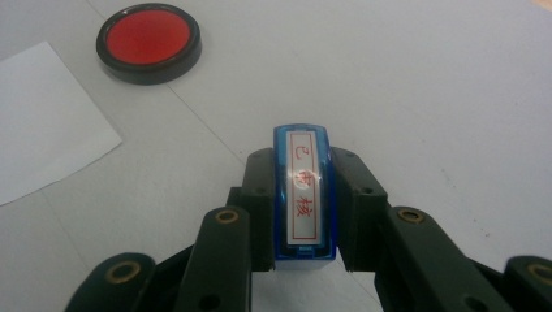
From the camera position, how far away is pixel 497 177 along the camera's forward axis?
0.168 metres

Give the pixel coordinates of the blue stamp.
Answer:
(306,195)

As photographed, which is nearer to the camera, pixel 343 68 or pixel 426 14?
pixel 343 68

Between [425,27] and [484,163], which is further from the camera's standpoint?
[425,27]

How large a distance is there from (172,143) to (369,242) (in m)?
0.129

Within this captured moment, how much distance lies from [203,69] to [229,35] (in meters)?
0.039

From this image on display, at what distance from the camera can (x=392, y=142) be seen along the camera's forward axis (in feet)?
0.576

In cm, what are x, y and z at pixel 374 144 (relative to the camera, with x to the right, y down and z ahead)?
(6.1, -0.7, 17.4)

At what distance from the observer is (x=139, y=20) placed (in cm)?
20.0

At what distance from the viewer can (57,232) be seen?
14.1 centimetres

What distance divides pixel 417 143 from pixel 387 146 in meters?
0.020

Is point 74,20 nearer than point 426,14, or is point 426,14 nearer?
point 74,20

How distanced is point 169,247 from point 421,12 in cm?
26.4

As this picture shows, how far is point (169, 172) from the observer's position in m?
0.159

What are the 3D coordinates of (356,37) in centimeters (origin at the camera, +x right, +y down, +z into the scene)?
(6.4, -9.4, 22.0)

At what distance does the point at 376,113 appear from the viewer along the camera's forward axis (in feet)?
0.609

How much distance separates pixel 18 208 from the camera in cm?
14.6

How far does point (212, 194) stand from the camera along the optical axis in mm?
154
